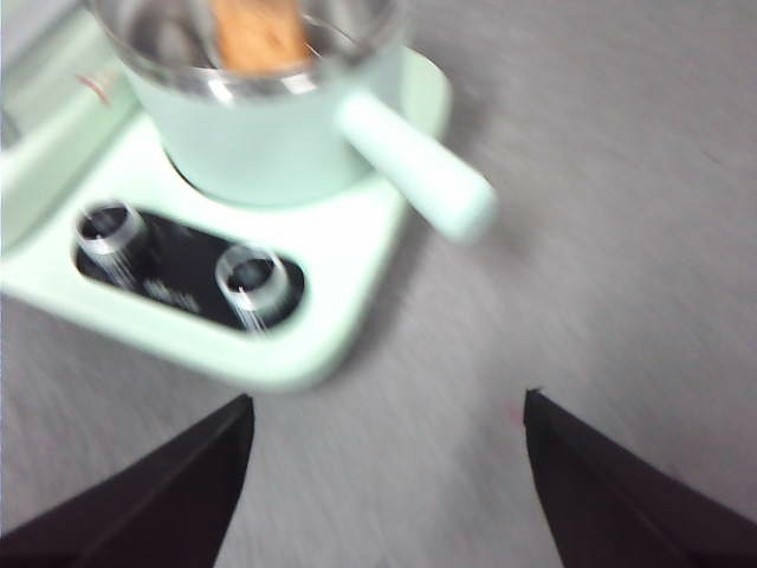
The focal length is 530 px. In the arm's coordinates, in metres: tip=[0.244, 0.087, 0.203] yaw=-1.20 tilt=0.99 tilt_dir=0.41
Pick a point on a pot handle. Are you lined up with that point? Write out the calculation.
Pot handle: pixel (447, 192)
Where the gripper would land if lowered straight down: (408, 549)
Offset right in the picture: about 0.022 m
Offset up in the picture: about 0.123 m
Picture right, in the arm's axes = (cos(yaw), sin(yaw)) = (cos(-1.20), sin(-1.20)) = (0.362, -0.932)
Picture up, in the arm's axes = (-sin(yaw), cos(yaw)) = (0.932, 0.362)
Move = offset right * picture right + offset up * picture up = 0.022 * (0.362, -0.932) + 0.123 * (0.932, 0.362) = (0.123, 0.024) m
Goal = tip + move = (0.244, 0.087) + (0.123, 0.024) = (0.367, 0.111) m
Distance to move = sqrt(0.123^2 + 0.024^2) = 0.125 m
Lined up (within 0.02 m)? 0.125 >= 0.02, so no
